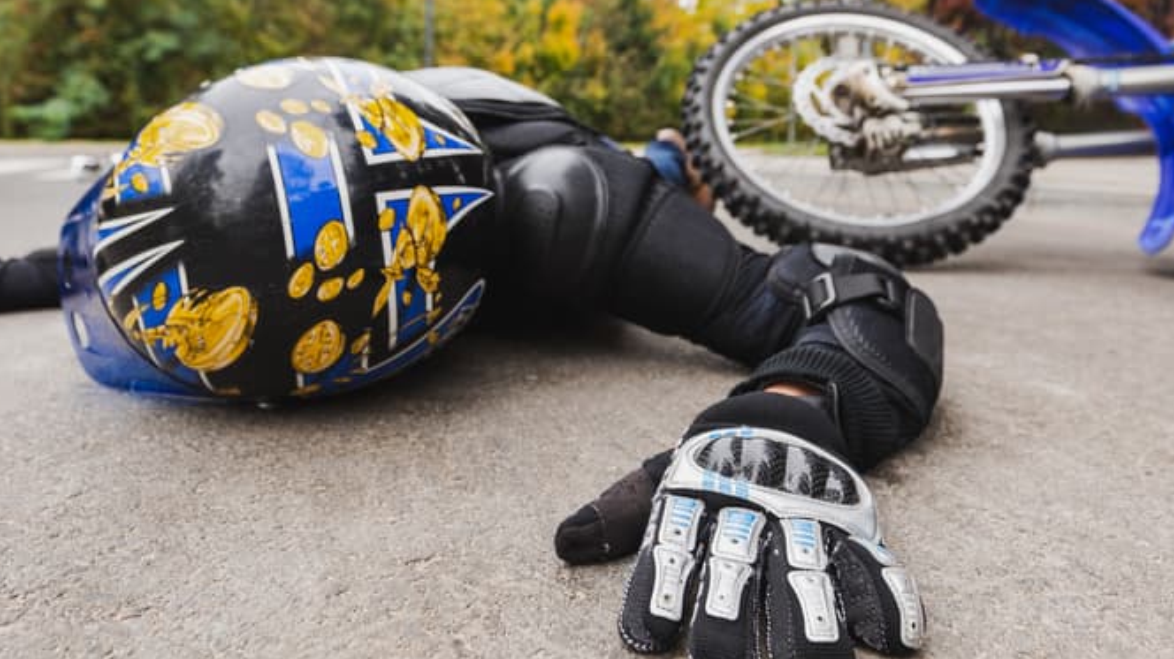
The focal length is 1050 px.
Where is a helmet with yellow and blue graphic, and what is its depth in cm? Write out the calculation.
Position in the image: (280, 235)
Endpoints: (64, 310), (488, 165)
Span in pixels = √((488 - 64)² + (310 - 165)²) = 448 px
Real span ≈ 29.8 cm
Depth = focal length · real span / span in pixels = 1050 · 29.8 / 448 = 69.8 cm
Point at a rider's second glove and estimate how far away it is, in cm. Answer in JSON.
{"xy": [766, 552], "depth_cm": 55.5}
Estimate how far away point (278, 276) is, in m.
0.67
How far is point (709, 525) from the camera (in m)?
0.57
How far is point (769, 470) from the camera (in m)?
0.58
